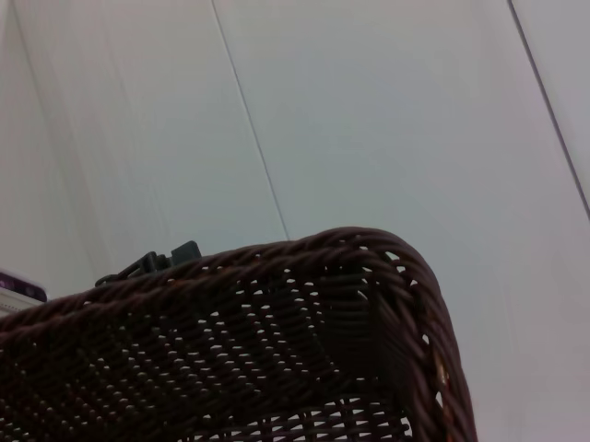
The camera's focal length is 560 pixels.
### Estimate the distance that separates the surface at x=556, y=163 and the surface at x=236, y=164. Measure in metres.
Around 0.348 m.

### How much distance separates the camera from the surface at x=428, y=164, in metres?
Around 0.528 m.

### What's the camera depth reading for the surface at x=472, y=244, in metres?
Around 0.515 m.

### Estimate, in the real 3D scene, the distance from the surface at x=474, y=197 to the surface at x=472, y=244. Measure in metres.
Around 0.044 m.

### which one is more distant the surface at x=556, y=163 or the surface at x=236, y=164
The surface at x=236, y=164.

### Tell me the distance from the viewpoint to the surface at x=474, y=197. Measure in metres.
Around 0.507 m.

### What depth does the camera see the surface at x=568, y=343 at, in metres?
Around 0.472 m.

